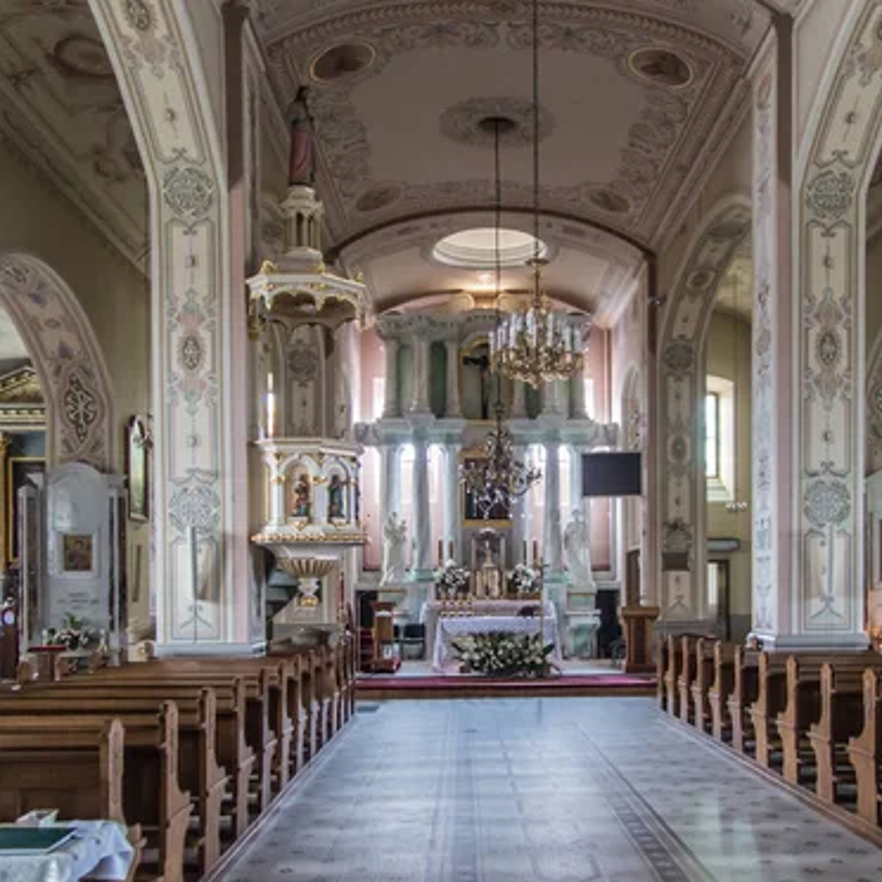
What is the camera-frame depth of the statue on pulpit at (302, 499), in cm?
899.2
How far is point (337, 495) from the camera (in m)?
9.430
